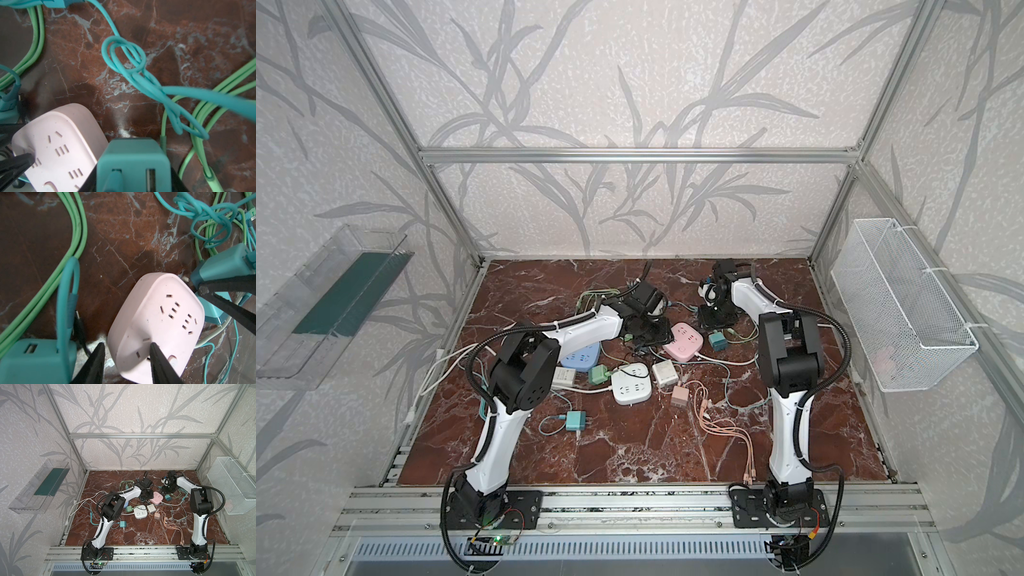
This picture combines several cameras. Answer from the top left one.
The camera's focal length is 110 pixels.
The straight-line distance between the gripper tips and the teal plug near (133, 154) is 40 mm.
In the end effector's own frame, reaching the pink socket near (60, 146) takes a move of 66 mm to the left, 3 mm up and 10 mm forward.
